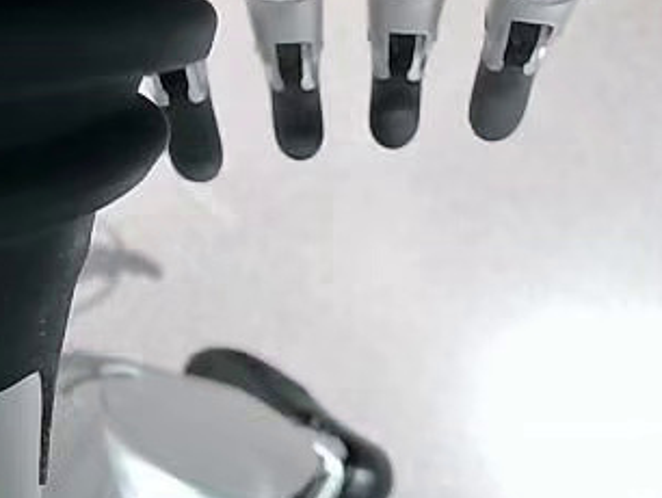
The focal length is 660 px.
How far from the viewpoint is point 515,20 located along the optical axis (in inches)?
4.30

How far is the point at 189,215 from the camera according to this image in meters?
0.622

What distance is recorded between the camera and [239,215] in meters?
0.619

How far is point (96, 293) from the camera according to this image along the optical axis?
61.6cm

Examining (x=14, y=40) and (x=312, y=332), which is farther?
(x=312, y=332)

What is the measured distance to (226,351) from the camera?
1.920 ft

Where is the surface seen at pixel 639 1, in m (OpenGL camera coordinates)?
(0.296, 0.236, -0.629)

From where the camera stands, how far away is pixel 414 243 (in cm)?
60.4

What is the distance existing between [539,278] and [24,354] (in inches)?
22.55

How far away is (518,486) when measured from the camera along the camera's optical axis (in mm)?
562

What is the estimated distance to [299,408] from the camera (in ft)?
1.877

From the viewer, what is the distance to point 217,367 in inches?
22.70

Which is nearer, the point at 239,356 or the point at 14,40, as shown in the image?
the point at 14,40

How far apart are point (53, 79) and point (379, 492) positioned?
1.838ft

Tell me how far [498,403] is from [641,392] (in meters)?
0.123

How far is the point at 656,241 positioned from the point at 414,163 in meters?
0.228

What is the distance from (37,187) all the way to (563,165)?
23.94 inches

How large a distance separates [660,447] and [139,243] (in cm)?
49.7

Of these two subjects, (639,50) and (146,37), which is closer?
(146,37)

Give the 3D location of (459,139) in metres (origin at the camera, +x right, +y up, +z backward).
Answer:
(0.123, 0.101, -0.617)

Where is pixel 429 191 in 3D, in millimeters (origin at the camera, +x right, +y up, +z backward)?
(93, 51, -611)
